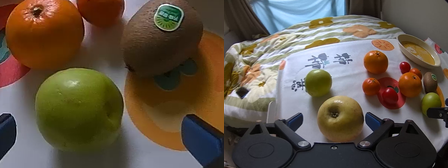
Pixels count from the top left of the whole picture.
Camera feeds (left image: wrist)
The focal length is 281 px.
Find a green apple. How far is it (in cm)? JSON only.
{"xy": [78, 108], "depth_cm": 14.8}
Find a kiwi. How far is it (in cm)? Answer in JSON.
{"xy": [162, 36], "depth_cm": 17.9}
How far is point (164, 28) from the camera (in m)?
0.18
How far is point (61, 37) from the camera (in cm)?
19.0
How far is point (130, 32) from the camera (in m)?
0.19
